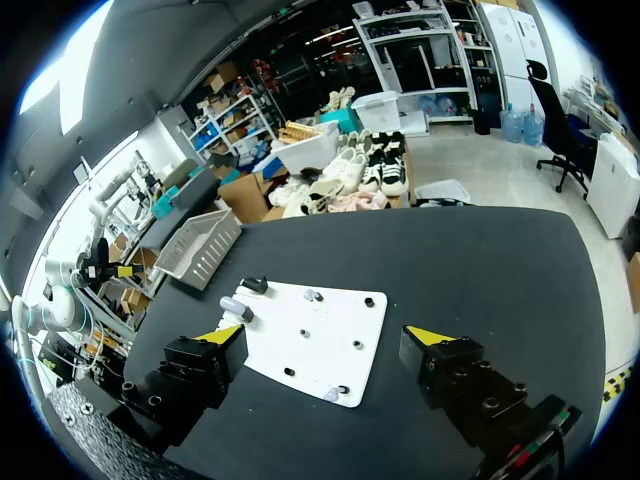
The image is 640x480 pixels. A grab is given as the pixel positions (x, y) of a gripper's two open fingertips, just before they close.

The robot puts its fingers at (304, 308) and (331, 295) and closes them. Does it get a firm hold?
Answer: Yes

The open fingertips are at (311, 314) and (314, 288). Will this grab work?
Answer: Yes

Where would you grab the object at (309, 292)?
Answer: [[298, 305], [336, 294]]

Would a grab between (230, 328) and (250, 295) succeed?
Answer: Yes

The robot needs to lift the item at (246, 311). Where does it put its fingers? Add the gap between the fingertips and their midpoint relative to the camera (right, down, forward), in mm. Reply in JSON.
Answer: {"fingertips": [[235, 323], [246, 301]], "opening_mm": 44, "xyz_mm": [-146, 108, 340]}

